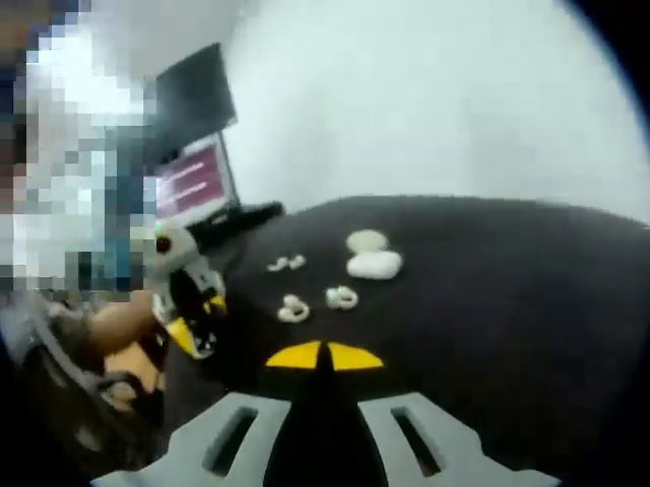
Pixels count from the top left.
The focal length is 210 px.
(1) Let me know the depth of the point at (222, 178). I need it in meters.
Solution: 0.661 m.
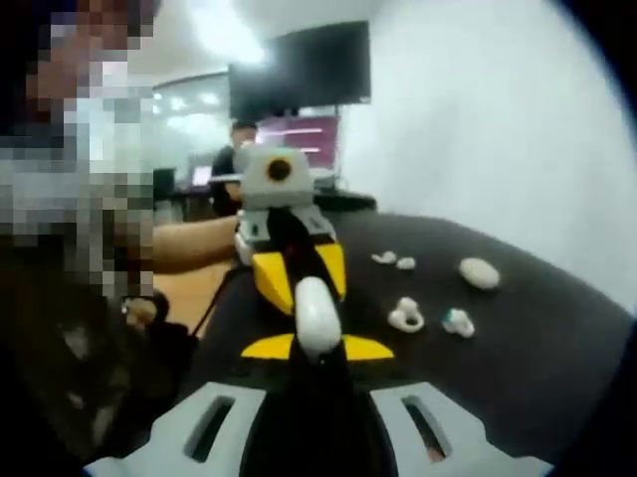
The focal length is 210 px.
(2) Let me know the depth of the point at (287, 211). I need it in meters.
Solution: 0.215 m.
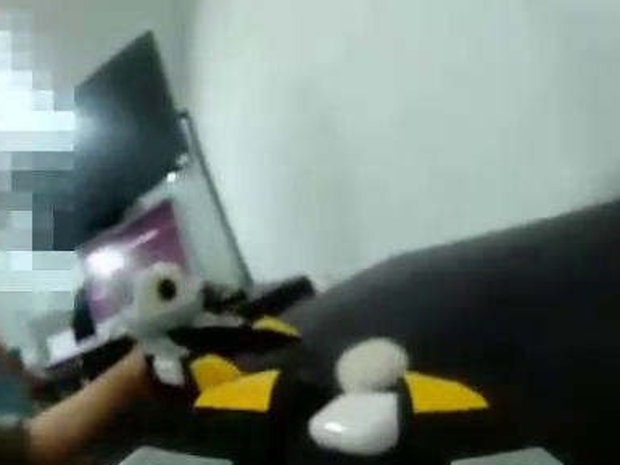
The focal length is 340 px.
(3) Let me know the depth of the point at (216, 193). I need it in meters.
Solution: 2.119 m.
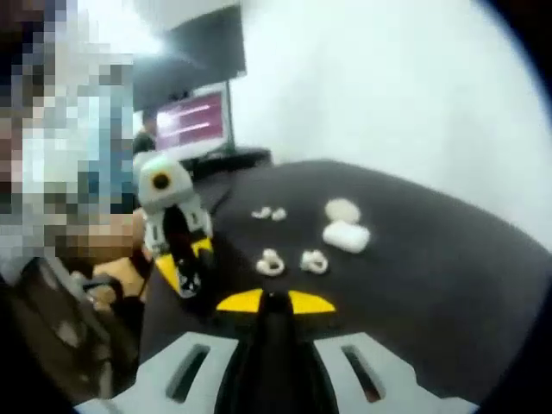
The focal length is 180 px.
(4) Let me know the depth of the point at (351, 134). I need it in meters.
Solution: 0.656 m.
